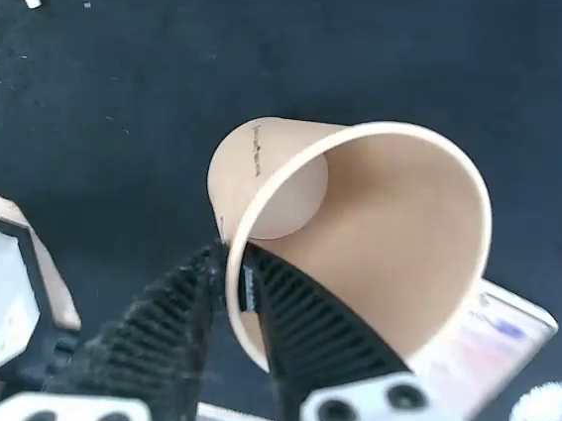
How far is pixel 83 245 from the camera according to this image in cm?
23.0

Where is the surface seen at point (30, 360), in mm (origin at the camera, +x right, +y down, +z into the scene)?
(-141, 84, 252)

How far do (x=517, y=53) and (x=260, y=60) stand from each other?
0.128 m

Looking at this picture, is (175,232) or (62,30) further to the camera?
(175,232)

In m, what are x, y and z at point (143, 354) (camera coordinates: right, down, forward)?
(-0.028, 0.029, 0.092)

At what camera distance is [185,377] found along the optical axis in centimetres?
9.1

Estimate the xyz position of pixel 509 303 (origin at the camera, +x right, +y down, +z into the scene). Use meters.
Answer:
(0.144, 0.058, 0.290)

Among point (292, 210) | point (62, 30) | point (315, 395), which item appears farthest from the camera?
point (292, 210)

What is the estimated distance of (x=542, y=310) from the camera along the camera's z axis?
0.298 m

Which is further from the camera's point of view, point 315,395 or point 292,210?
point 292,210

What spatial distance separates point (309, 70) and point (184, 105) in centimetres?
6.1

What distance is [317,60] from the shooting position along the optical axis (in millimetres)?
210

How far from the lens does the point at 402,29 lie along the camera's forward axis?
0.210 m

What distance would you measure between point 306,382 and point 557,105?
224 millimetres

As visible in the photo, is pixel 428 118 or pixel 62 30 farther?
pixel 428 118

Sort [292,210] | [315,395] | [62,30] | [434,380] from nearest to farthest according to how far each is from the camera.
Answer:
[315,395]
[62,30]
[292,210]
[434,380]

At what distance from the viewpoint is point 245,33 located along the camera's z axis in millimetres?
199

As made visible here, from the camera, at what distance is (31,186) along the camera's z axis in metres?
0.213

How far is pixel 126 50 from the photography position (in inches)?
7.63

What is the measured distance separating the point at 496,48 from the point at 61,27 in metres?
0.201

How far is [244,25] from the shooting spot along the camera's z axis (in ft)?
0.647

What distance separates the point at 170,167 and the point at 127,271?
0.064 meters

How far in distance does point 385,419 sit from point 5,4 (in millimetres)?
203
